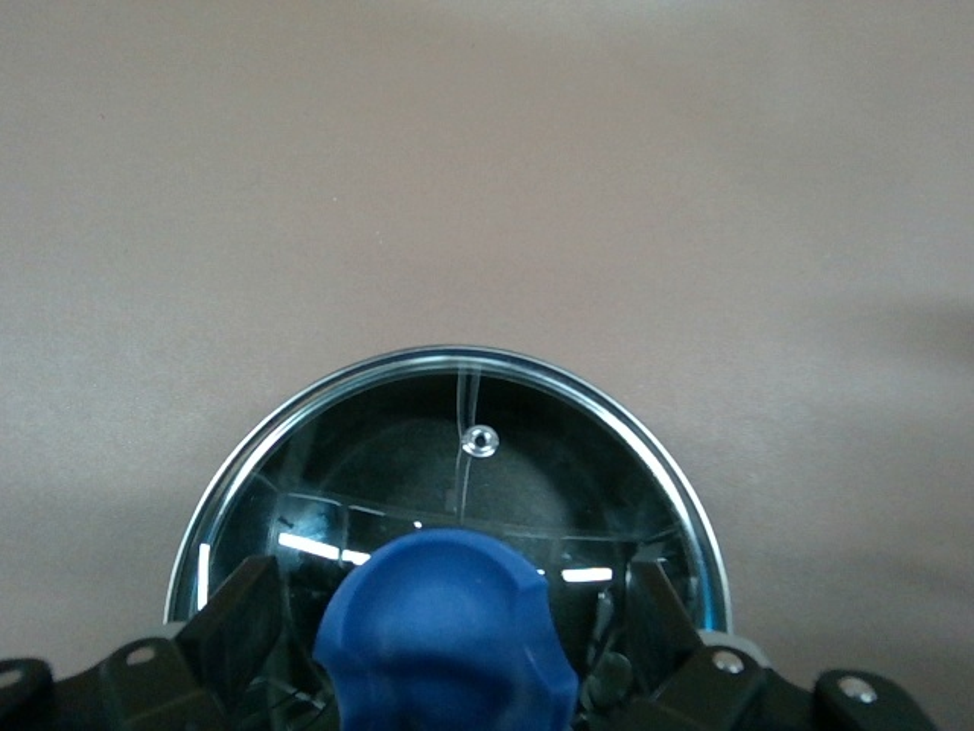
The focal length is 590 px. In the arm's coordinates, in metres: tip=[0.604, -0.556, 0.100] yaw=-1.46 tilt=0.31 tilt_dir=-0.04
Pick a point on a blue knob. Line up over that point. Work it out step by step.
Blue knob: at (437, 640)
Spot straight below the gripper: (454, 595)
Offset right in the picture ≈ -0.004 m
Offset up in the picture ≈ -0.006 m
Picture right, in the arm's axes = (cos(yaw), sin(yaw)) = (cos(-1.46), sin(-1.46)) = (0.111, -0.994)
Picture up, in the arm's axes = (-sin(yaw), cos(yaw)) = (0.994, 0.111)
Move = offset right × picture right + offset up × picture up = -0.004 × (0.111, -0.994) + (-0.006) × (0.994, 0.111) = (-0.006, 0.003) m
Goal = tip + move = (0.604, -0.556) + (-0.006, 0.003) = (0.598, -0.553) m
Length of the move = √((-0.006)² + 0.003²) = 0.007 m
Lined up before the move (within 0.02 m)? 0.007 < 0.02, so yes
